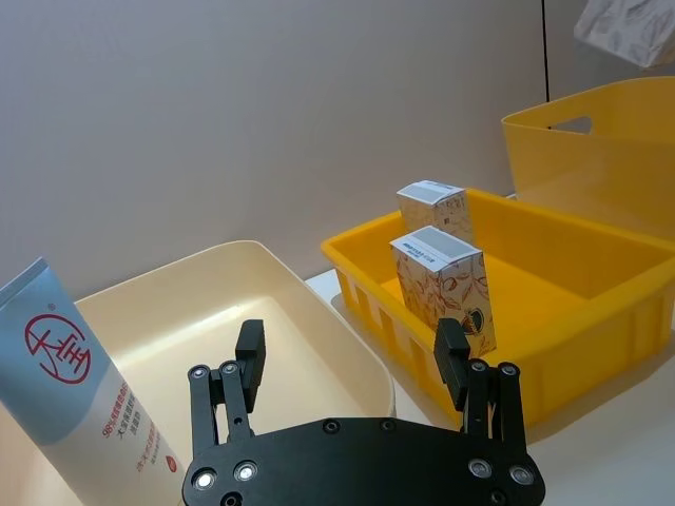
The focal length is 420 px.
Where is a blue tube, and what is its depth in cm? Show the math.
Pixel: (74, 385)
Edges: (28, 435), (119, 374)
Size in pixels = √((119 − 28)² + (435 − 374)²) = 110 px
Actual size ≈ 5.2 cm
Distance from the camera = focal length × actual size ÷ size in pixels = 420 × 5.2 ÷ 110 = 19.9 cm
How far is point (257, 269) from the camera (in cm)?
46.2
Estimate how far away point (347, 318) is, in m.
0.41
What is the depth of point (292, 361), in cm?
37.1
